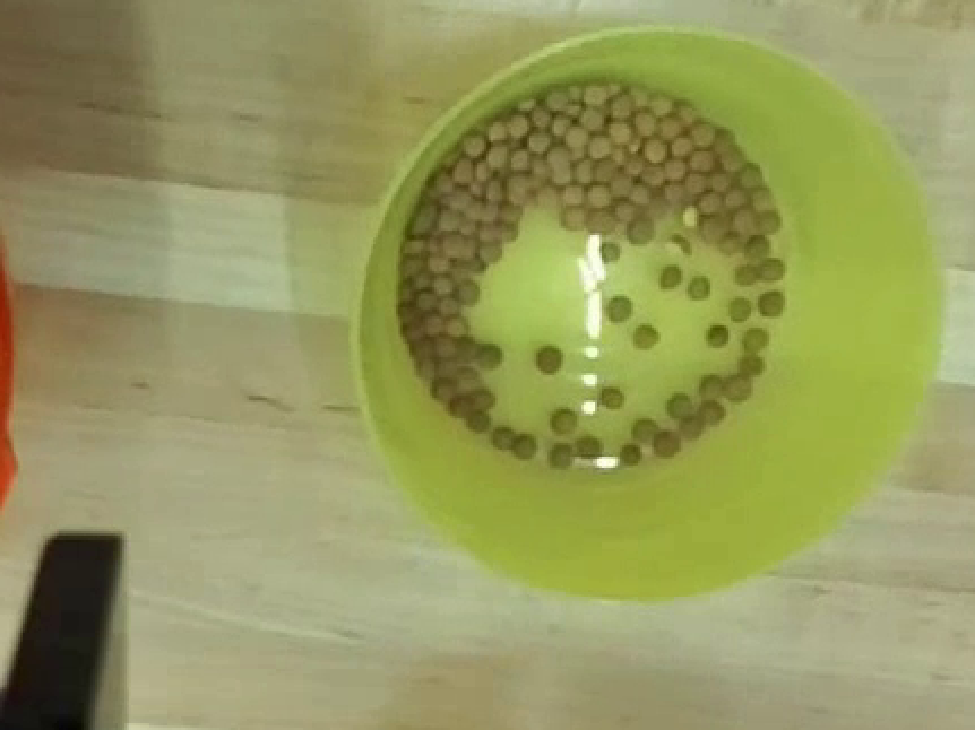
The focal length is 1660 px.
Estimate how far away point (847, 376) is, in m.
0.36
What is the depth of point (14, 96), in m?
0.36
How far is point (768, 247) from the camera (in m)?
0.37
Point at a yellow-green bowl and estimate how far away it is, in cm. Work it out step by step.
Location: (672, 527)
Opposite edges: (365, 273), (936, 354)
Size in the image = √((936 − 365)² + (354 − 273)²) = 577 px
Real size ≈ 11.9 cm
Distance = focal length × real size ÷ size in the image = 1660 × 11.9 ÷ 577 = 34.2 cm
